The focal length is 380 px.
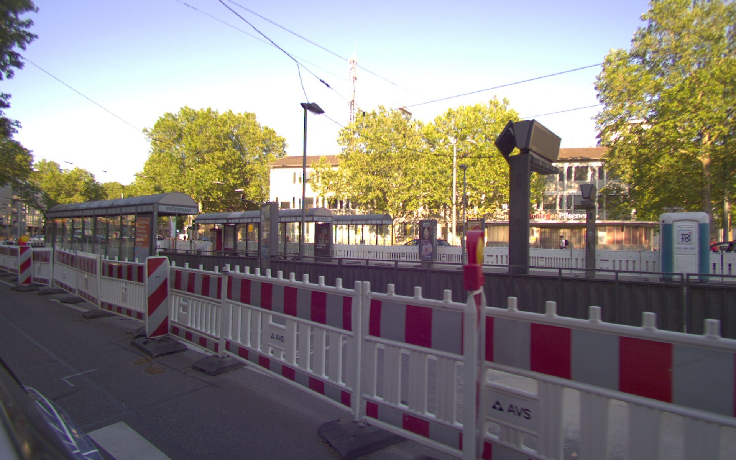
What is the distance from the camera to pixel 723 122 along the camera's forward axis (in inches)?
1050

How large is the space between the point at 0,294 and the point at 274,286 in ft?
23.3

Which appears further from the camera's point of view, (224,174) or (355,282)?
(224,174)

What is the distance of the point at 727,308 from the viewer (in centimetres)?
454

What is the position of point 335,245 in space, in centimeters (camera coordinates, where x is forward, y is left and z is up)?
(2227, 152, -98)

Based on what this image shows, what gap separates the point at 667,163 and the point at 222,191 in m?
53.9

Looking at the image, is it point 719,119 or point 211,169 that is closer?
point 719,119

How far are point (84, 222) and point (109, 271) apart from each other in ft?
44.9

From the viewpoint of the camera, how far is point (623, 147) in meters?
27.0

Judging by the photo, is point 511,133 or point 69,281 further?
point 69,281

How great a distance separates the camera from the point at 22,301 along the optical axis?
862 cm

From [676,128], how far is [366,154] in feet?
97.8

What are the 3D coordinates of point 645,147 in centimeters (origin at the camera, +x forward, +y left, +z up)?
(2776, -2054, 571)

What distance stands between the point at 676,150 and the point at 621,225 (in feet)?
20.3

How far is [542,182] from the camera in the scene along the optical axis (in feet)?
151

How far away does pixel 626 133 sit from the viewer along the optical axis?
26.9 meters

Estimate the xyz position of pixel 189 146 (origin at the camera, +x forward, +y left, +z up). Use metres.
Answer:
(56.08, 25.41, 11.75)

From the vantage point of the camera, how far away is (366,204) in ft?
156

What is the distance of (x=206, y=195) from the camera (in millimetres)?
60312

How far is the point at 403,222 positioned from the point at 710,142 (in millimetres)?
33580

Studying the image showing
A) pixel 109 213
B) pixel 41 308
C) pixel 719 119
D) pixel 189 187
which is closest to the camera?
pixel 41 308

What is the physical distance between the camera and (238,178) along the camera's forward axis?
6448 cm

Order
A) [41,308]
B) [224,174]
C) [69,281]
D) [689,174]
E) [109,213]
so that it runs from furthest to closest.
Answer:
[224,174]
[689,174]
[109,213]
[69,281]
[41,308]
